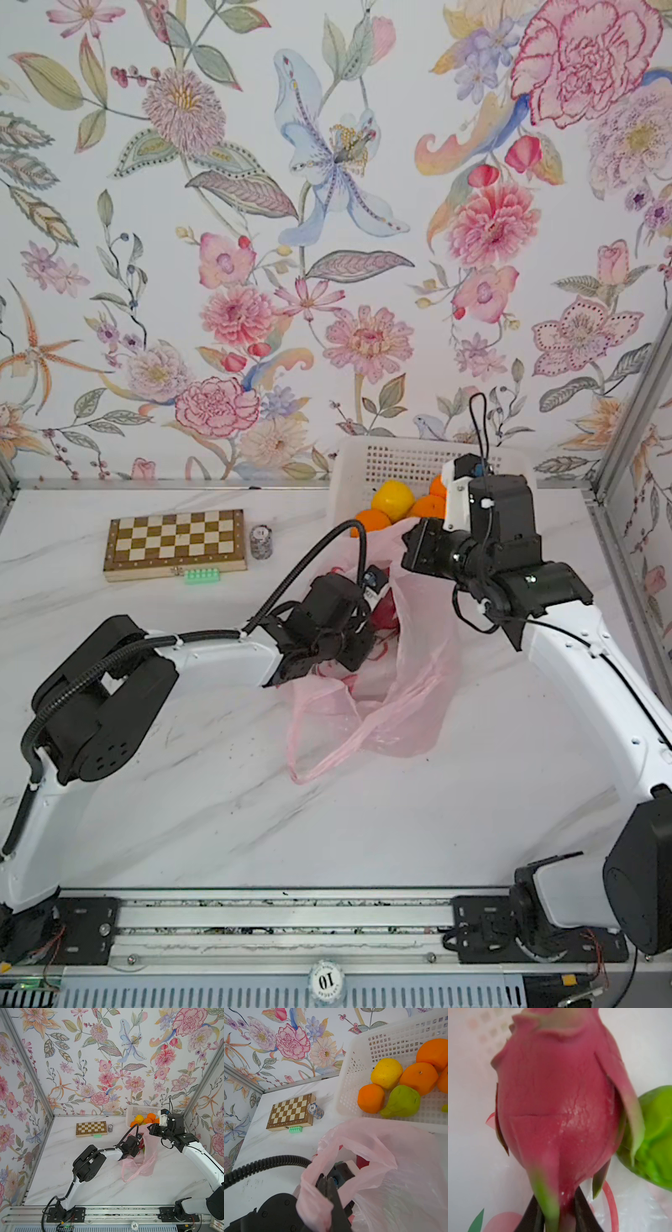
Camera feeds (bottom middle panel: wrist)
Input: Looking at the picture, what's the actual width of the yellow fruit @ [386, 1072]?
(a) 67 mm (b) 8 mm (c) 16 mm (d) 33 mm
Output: a
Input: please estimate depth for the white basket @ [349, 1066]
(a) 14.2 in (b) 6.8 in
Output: a
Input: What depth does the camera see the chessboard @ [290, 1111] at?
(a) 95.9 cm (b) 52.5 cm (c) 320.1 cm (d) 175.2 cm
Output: b
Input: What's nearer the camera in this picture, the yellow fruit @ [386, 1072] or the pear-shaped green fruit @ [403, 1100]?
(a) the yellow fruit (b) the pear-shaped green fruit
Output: b
